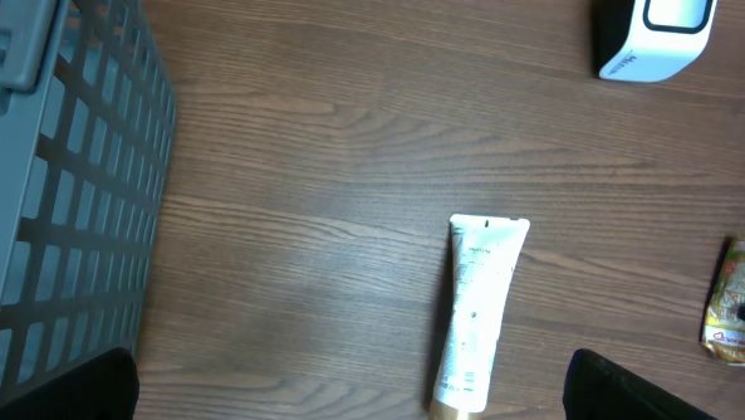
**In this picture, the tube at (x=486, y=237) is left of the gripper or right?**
Right.

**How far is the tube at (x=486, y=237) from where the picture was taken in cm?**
40.0 cm.

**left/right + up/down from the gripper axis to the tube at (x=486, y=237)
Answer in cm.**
Right by 13.9 cm, then down by 11.2 cm.

